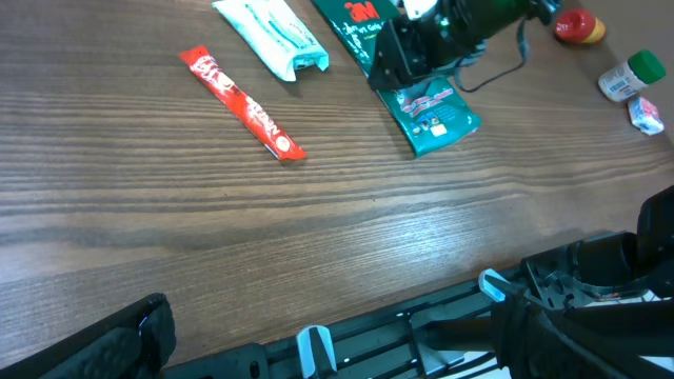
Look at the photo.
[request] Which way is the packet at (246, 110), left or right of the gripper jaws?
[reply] left
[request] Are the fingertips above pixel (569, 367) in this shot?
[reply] yes
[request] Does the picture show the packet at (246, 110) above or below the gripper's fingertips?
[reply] above
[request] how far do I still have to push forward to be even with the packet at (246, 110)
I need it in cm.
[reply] ~26.0cm
